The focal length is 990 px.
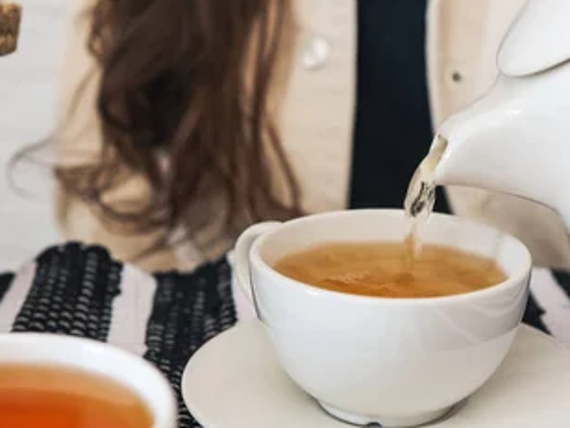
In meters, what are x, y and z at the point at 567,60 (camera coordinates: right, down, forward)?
(0.13, -0.07, 0.45)

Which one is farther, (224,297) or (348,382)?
(224,297)

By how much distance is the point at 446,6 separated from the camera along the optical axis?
1045 mm

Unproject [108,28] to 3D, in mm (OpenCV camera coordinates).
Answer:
(-194, -203, 1115)

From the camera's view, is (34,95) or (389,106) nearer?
(389,106)

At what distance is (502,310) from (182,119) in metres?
0.66

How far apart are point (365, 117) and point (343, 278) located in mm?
600

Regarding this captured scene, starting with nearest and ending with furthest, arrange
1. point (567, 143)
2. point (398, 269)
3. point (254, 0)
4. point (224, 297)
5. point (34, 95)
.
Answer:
1. point (567, 143)
2. point (398, 269)
3. point (224, 297)
4. point (254, 0)
5. point (34, 95)

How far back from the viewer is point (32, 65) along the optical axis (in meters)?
1.49

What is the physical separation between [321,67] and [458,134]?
0.60 m

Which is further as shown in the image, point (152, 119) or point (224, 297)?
point (152, 119)

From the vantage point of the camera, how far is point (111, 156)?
1152 mm

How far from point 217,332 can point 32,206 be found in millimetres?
1020

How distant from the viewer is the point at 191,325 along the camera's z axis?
0.65 m

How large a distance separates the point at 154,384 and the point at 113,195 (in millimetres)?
828

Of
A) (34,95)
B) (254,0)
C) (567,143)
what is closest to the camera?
(567,143)

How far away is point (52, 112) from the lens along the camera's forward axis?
1519mm

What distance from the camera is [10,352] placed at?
15.5 inches

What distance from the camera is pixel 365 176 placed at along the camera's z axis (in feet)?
3.63

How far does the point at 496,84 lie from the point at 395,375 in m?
0.16

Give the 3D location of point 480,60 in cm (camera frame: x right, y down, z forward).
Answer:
(21, -16, 105)

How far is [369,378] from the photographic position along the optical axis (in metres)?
0.46

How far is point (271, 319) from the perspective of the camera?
0.49m
